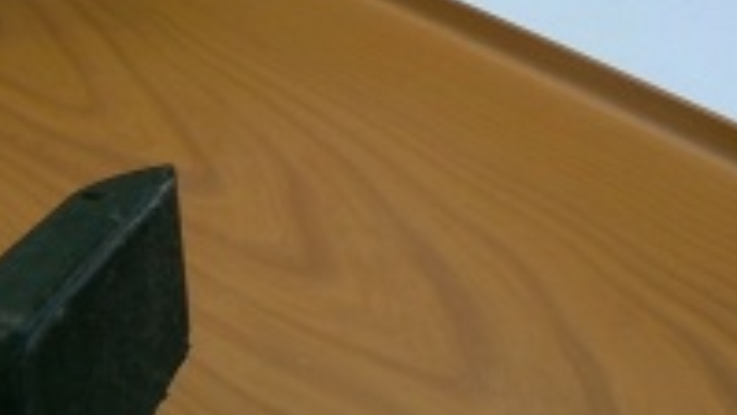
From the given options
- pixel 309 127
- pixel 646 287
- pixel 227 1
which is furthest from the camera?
pixel 227 1

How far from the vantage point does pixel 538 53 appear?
1.024ft

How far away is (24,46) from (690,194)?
0.256 m

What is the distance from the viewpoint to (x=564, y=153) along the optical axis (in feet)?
0.890

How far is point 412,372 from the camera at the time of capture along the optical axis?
7.96 inches

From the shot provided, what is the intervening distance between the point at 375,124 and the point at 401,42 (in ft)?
0.197

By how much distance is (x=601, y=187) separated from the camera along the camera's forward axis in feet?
0.845

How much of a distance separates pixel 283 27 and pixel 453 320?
172 millimetres

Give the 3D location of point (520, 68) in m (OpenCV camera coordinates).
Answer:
(0.060, -0.055, 0.313)

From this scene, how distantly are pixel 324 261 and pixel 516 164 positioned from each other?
0.077 m

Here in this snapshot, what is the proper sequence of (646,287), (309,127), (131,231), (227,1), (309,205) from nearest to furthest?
(131,231)
(646,287)
(309,205)
(309,127)
(227,1)

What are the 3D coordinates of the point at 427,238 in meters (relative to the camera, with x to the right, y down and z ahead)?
(0.018, 0.009, 0.239)

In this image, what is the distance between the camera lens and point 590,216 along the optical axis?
9.73 inches

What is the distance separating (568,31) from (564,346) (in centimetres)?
17.9

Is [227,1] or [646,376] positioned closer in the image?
[646,376]

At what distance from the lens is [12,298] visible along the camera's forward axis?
70 mm

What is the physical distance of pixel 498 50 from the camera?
322 mm

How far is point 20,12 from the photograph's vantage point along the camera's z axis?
0.344 m

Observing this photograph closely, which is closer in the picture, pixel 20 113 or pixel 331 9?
pixel 20 113

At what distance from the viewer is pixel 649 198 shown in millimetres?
253

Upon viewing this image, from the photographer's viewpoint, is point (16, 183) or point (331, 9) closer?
point (16, 183)

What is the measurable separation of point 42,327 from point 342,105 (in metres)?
0.230

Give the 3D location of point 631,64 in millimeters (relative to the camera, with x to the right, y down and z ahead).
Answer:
(109, -59, 323)
